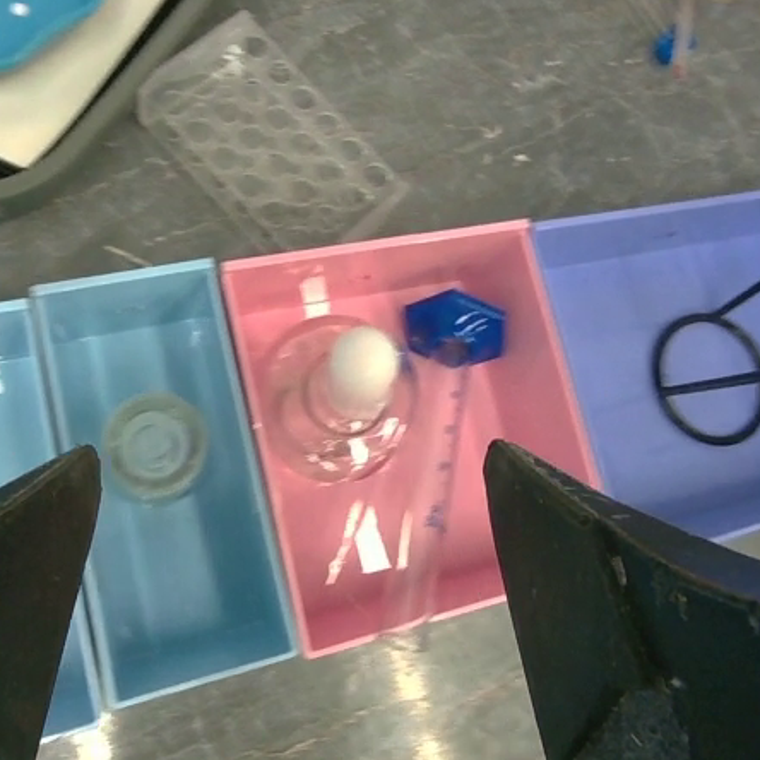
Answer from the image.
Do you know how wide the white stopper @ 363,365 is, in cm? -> roughly 2.6 cm
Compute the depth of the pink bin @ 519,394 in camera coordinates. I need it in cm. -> roughly 35.1 cm
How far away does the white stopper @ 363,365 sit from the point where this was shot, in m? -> roughly 0.251 m
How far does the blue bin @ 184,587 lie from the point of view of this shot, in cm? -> roughly 32.7 cm
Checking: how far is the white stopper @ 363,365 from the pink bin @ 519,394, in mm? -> roughly 136 mm
